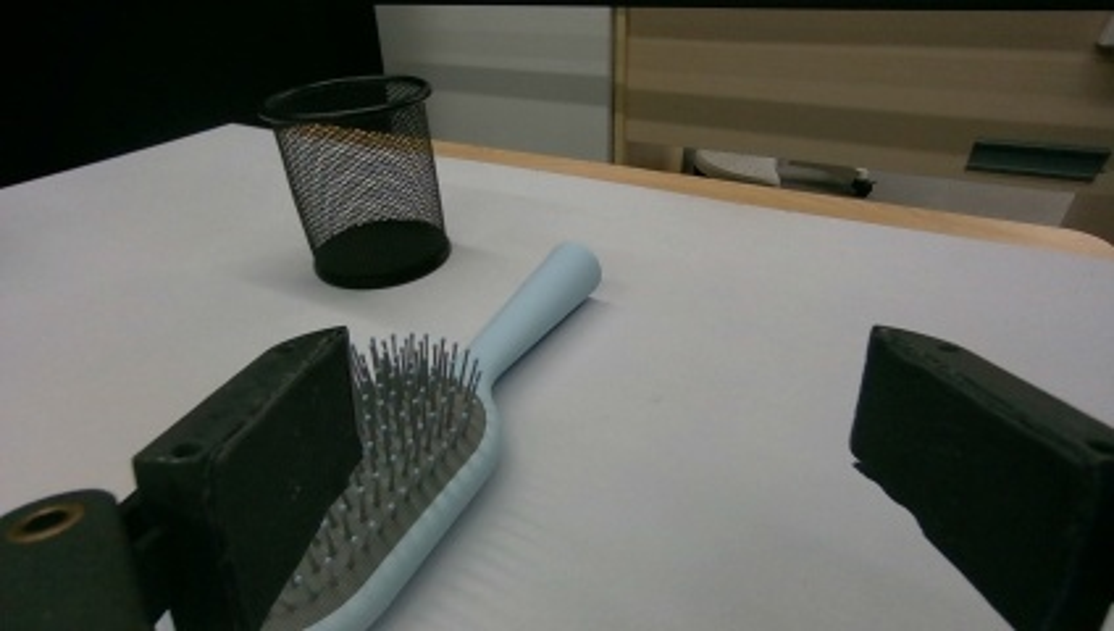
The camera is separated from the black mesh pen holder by 29 centimeters.
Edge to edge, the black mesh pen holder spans 8 centimeters.
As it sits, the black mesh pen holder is 10 centimeters tall.
